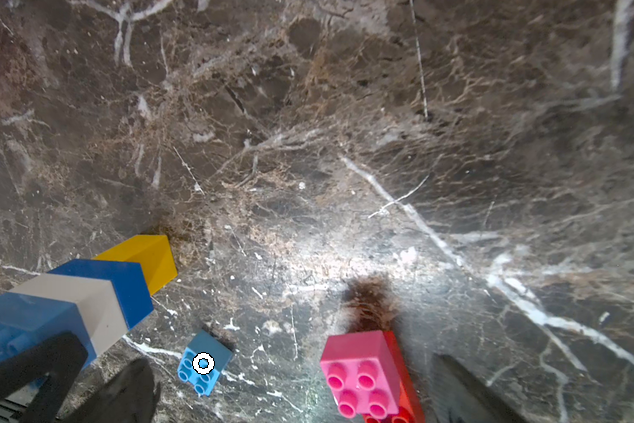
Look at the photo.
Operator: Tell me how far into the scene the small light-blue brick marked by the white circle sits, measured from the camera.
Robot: about 21.7 cm
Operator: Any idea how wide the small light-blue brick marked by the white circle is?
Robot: about 3.3 cm
